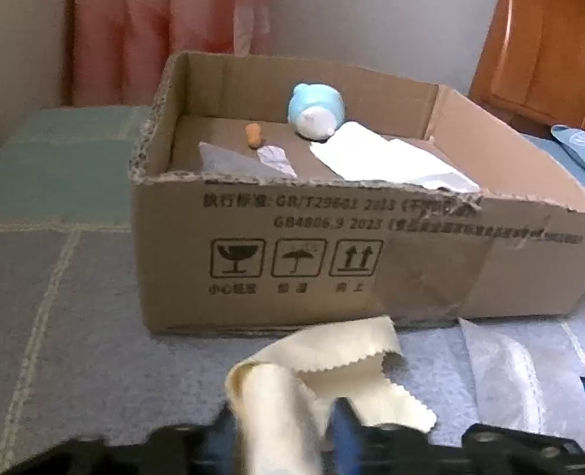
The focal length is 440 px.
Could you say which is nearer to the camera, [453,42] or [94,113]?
[94,113]

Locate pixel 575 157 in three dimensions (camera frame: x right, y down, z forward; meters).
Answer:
(0.748, -0.239, 0.998)

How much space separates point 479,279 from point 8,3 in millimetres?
474

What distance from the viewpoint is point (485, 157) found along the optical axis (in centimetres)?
34.0

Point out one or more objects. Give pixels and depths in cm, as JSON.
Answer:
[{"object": "pink curtain", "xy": [169, 4], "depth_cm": 58.3}, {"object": "open cardboard box", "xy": [354, 259], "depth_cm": 18.1}, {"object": "blue-and-white plush", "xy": [315, 110], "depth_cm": 34.2}, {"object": "pale yellow cloth", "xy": [288, 426], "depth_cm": 12.3}]

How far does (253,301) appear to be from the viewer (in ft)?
0.600

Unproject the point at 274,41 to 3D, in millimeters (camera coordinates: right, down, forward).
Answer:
(-43, -488, 1026)

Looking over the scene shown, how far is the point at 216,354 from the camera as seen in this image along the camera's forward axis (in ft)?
0.604

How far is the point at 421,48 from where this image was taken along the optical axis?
1.101m

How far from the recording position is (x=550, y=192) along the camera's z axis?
10.37 inches

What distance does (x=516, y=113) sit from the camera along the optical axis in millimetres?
1040

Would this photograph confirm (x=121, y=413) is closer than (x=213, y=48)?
Yes

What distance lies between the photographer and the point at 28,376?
6.13 inches

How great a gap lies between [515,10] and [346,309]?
1.083 m

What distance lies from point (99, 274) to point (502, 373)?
0.204m

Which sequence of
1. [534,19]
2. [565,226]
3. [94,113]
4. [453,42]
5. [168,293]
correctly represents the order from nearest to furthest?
[168,293] → [565,226] → [94,113] → [534,19] → [453,42]

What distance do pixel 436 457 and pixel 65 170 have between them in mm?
302

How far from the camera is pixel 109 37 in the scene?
1.889 ft
